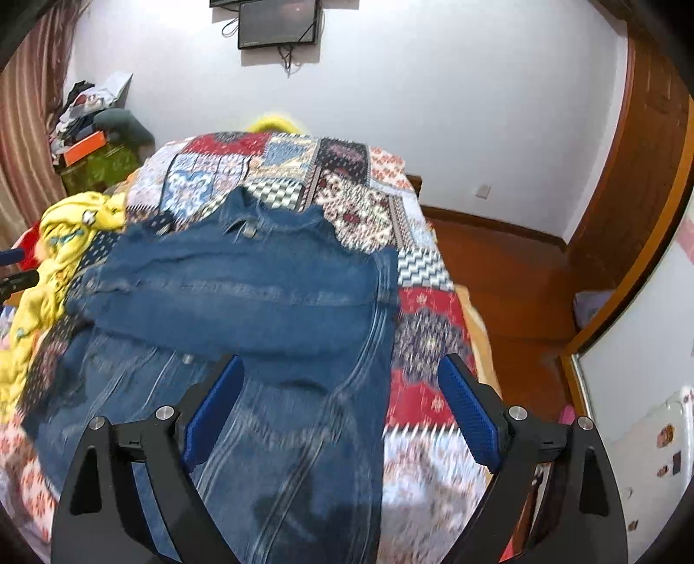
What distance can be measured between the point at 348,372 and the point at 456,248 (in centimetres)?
131.5

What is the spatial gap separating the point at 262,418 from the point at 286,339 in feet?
0.320

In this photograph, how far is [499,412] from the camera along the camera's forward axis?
0.222 ft

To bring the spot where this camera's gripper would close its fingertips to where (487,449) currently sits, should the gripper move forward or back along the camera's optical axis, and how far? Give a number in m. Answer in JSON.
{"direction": "back", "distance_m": 0.068}

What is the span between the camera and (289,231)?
0.401 m

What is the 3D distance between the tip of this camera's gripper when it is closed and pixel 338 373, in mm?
152

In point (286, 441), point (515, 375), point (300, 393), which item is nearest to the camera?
point (286, 441)

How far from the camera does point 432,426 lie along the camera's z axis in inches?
9.05

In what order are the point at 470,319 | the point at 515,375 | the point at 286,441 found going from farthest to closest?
1. the point at 515,375
2. the point at 470,319
3. the point at 286,441

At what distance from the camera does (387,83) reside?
1.020 metres

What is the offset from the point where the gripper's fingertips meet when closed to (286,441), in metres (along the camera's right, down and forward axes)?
(-0.050, 0.106, 0.085)

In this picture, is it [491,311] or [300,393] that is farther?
[491,311]

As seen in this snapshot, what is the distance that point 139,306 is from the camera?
0.976ft

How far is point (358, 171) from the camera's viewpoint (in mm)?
628

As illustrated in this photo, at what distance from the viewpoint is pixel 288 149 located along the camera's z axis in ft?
2.034

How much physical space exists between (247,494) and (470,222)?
1.789 meters

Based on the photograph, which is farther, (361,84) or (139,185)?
(361,84)

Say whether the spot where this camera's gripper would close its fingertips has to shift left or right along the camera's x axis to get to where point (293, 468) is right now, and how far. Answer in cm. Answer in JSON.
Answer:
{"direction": "left", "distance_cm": 4.1}

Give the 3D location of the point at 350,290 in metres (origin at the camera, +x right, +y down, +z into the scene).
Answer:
(0.015, 0.004, 0.350)

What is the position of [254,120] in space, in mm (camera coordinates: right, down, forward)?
(-461, -915, 1191)

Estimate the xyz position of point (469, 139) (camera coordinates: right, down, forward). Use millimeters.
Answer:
(729, -829, 1186)

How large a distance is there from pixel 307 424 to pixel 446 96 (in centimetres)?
148.9

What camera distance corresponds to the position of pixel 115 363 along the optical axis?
0.238 m

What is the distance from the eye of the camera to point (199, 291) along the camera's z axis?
0.325 m

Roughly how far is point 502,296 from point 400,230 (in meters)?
0.951

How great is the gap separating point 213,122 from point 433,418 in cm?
164.0

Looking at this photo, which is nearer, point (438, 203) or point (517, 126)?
point (517, 126)
